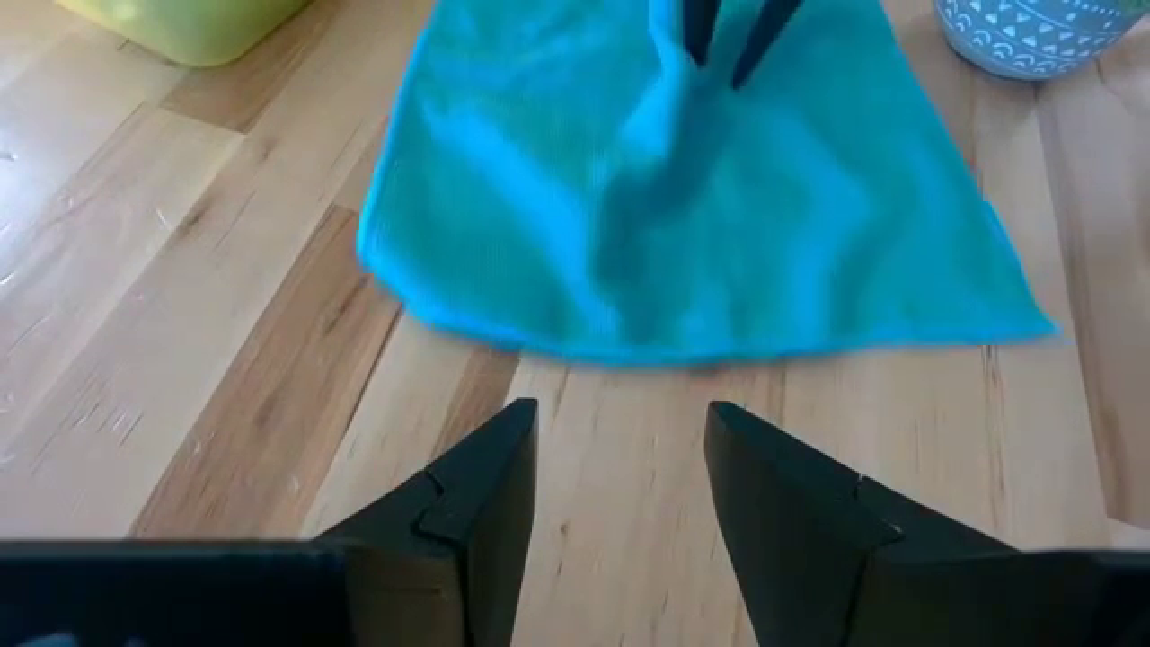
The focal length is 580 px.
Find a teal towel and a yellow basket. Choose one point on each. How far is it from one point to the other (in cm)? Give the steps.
Teal towel: at (629, 214), depth ≈ 23.0 cm
Yellow basket: at (202, 33), depth ≈ 22.8 cm
Difference in the image plane ≈ 18.4 cm
Depth difference = 23.0 - 22.8 = 0.2 cm
Total distance = √(difference in the image plane² + depth difference²) = √(18.4² + 0.2²) = 18.4 cm
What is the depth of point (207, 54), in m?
0.233
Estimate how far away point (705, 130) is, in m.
0.258
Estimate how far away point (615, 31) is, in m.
0.273
